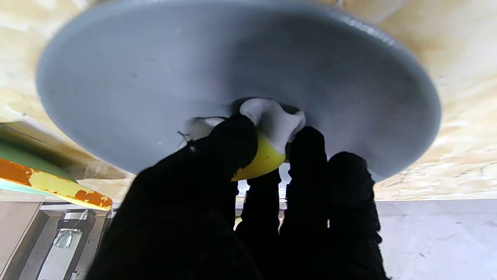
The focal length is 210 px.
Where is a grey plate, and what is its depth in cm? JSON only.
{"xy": [116, 77], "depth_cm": 7.8}
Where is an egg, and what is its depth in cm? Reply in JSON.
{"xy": [267, 136], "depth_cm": 11.4}
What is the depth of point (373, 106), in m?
0.082
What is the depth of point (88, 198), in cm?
19.3
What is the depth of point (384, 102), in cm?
7.8
